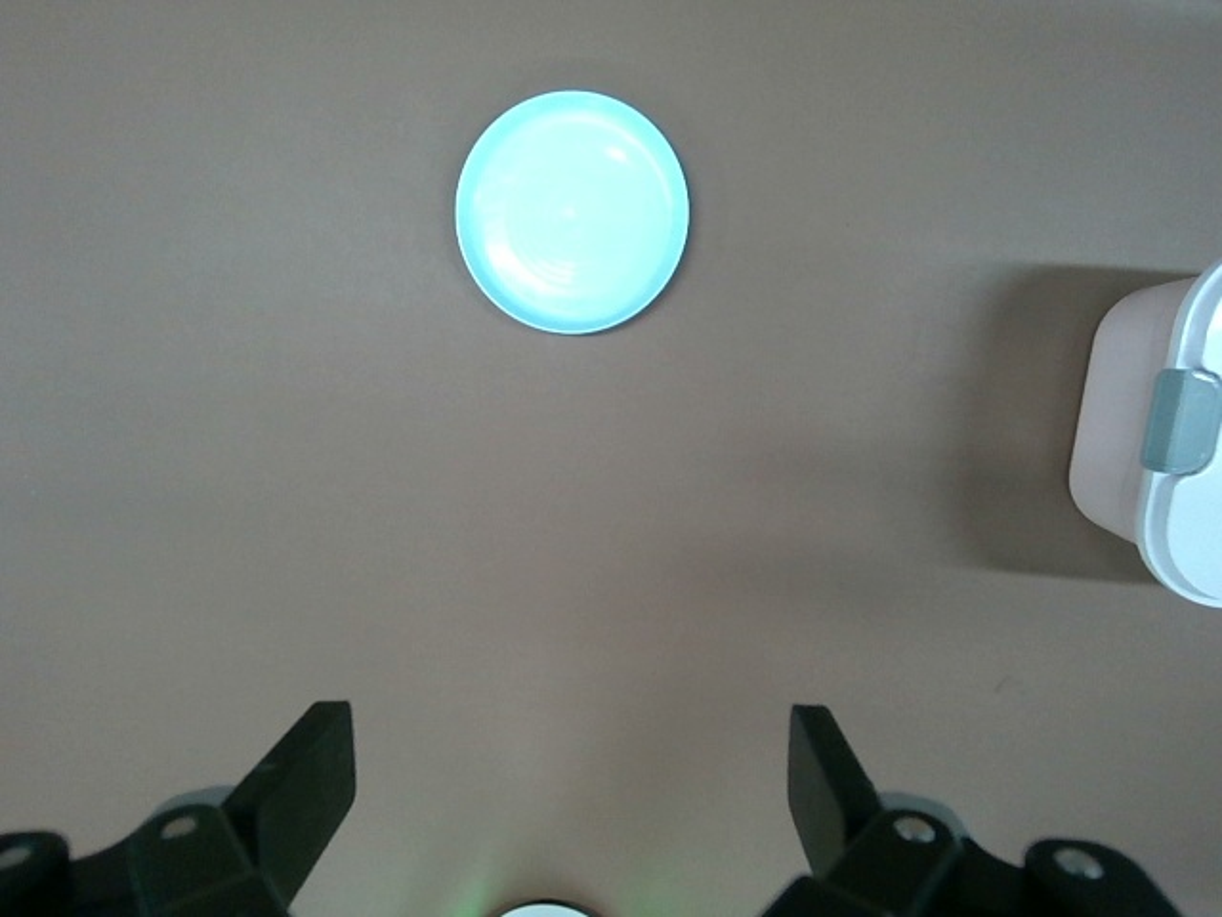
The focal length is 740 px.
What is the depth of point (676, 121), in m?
0.587
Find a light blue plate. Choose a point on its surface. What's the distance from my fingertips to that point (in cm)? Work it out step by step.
Where the fingertips would meet: pixel (570, 746), depth ≈ 16.4 cm
Light blue plate: pixel (569, 209), depth ≈ 59.6 cm
Ahead = object depth − fingertip depth = 59.6 − 16.4 = 43.2 cm
Right of the fingertips ≈ -2.8 cm
Down from the fingertips ≈ -27.0 cm
Distance = √(ahead² + right² + down²) = √(43.2² + (-2.8)² + (-27.0)²) = 51.0 cm
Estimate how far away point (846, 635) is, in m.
0.653
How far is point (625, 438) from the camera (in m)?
0.631
